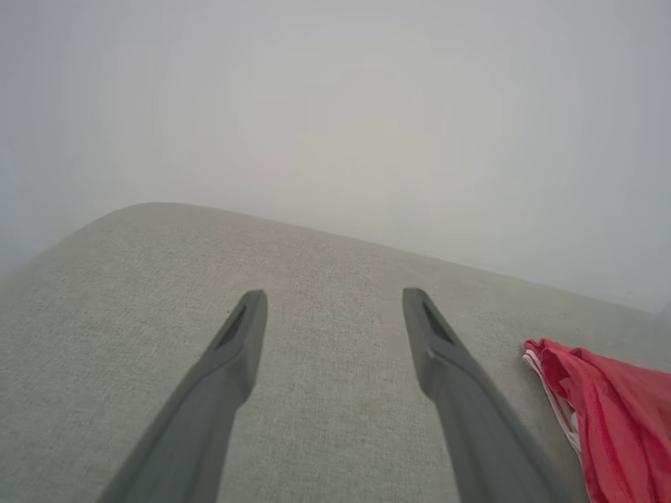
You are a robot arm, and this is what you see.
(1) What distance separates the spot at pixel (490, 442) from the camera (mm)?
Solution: ~63 mm
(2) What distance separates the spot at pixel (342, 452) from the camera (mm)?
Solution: ~216 mm
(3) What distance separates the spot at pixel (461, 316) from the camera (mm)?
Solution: ~338 mm
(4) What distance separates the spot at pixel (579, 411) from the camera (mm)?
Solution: ~230 mm
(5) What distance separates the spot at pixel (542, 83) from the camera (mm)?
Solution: ~512 mm
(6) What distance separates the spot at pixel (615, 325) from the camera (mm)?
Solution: ~379 mm
